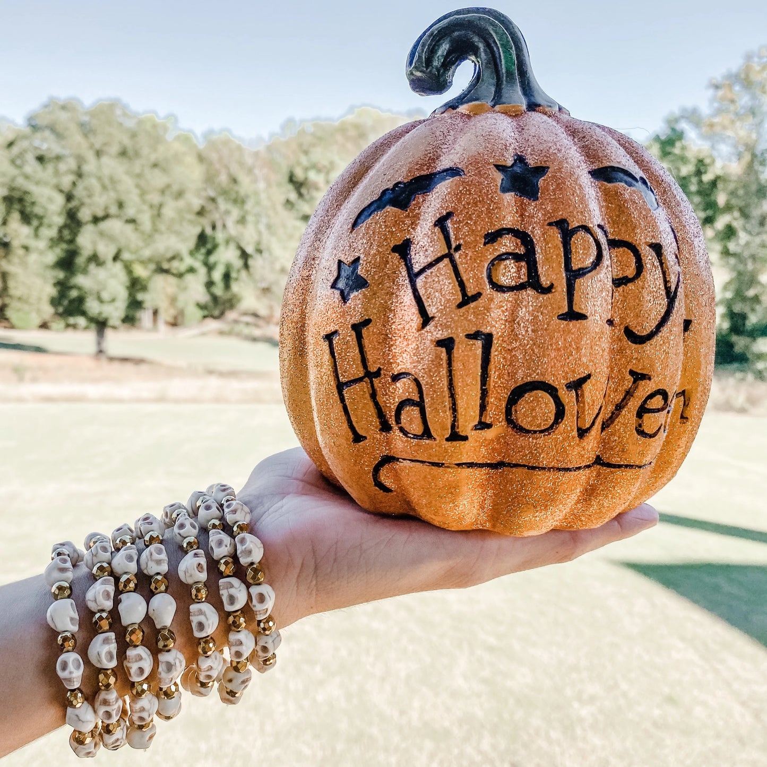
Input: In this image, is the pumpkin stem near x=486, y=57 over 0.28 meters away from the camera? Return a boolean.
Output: true
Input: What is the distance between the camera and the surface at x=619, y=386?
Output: roughly 0.379 meters
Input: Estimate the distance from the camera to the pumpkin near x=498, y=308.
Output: roughly 0.367 meters
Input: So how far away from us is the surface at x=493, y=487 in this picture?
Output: roughly 0.390 meters
